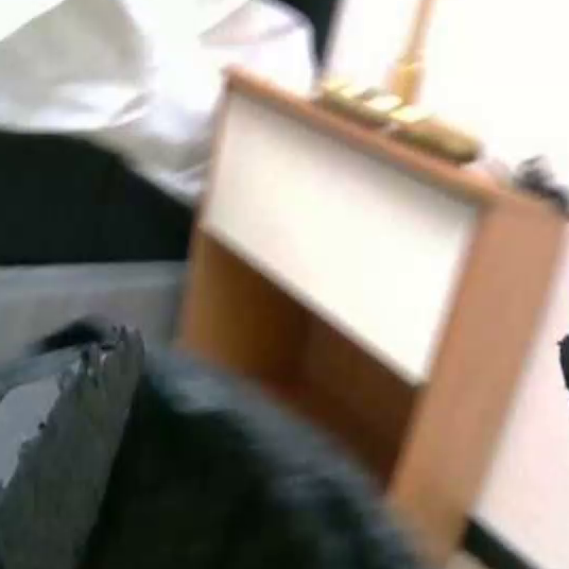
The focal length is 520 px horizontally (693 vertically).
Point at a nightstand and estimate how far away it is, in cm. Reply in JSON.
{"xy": [371, 278], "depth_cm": 55.6}
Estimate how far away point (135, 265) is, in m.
0.773
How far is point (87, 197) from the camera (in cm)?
68.8
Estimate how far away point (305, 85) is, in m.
0.912
